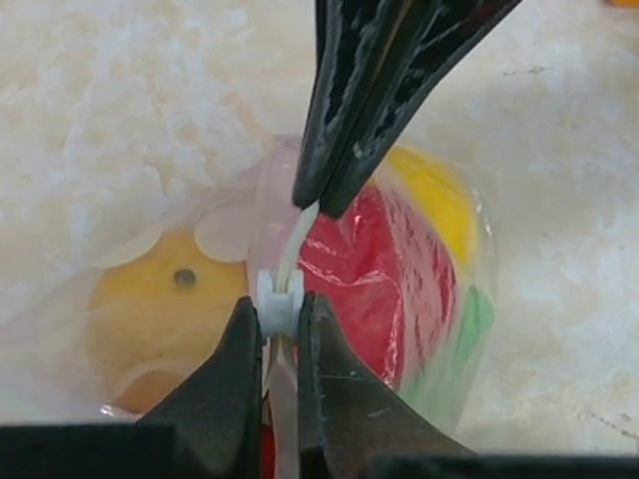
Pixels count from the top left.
the zipper at 286,257 distance from lens: 6 in
the spot at pixel 561,291 distance from lens: 14 in
the spot at pixel 412,79 distance from lens: 5 in
the spot at pixel 347,40 distance from lens: 4 in
the spot at pixel 168,221 distance from lens: 15 in
the spot at pixel 296,187 distance from lens: 6 in
